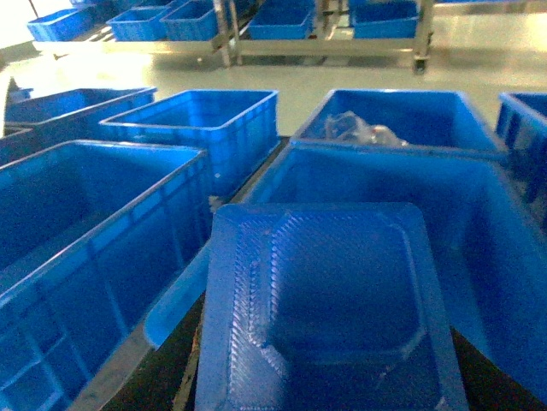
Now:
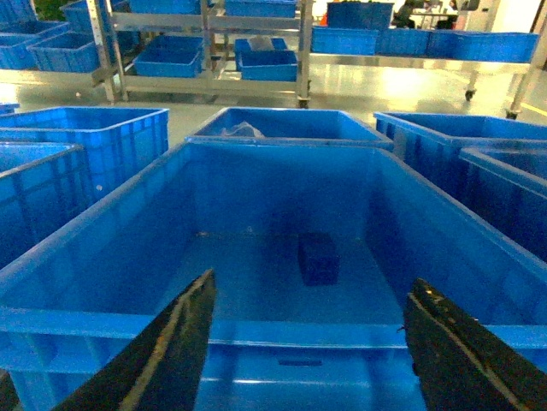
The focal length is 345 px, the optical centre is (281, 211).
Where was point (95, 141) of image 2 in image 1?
[215, 137]
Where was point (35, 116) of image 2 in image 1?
[169, 103]
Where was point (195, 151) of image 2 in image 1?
[299, 156]
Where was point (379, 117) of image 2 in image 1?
[505, 101]
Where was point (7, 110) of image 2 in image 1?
[148, 97]
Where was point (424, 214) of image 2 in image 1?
[521, 257]
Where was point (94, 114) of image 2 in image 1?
[214, 96]
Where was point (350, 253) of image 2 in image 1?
[443, 264]
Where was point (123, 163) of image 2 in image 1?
[237, 153]
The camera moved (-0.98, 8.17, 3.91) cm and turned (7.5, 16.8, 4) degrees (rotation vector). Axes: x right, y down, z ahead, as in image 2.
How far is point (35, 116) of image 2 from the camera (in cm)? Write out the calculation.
Same point in image 1: (169, 103)
Lens distortion: small
With the camera's turn undone = (169, 103) rotated by (-7.5, -16.8, -4) degrees = (41, 151)
Parallax in y = 151 - 116 = 35 px
Pixels from centre = 151 - 211 = -60 px
Depth = (focal length · move down - pixels from centre · move ahead) / parallax = (345 · 8.17 - (-60) · 3.91) / 35 = (2818.65 - (-234.6)) / 35 = 3053.25 / 35 = 87.2 cm
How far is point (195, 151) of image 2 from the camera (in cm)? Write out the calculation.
Same point in image 1: (299, 156)
Lens distortion: small
With the camera's turn undone = (299, 156) rotated by (-7.5, -16.8, -4) degrees = (194, 203)
Parallax in y = 203 - 151 = 52 px
Pixels from centre = 203 - 211 = -8 px
Depth = (focal length · move down - pixels from centre · move ahead) / parallax = (345 · 8.17 - (-8) · 3.91) / 52 = (2818.65 - (-31.28)) / 52 = 2849.93 / 52 = 54.8 cm
